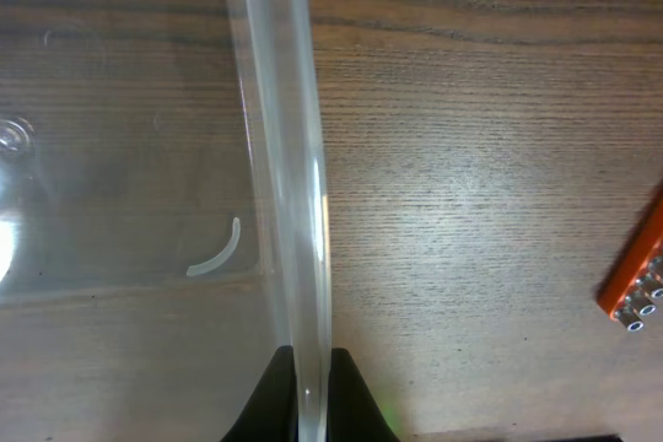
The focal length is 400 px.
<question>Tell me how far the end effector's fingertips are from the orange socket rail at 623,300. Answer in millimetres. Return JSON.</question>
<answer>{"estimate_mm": 219}</answer>
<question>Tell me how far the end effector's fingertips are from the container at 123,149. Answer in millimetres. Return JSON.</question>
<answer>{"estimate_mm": 112}</answer>
